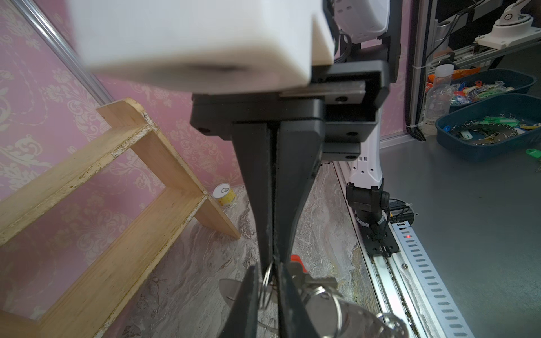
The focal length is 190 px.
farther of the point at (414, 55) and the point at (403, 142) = point at (403, 142)
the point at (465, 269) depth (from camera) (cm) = 38.5
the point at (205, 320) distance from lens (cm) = 49.6
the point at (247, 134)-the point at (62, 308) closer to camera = point at (247, 134)
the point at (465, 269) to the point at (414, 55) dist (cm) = 52.1
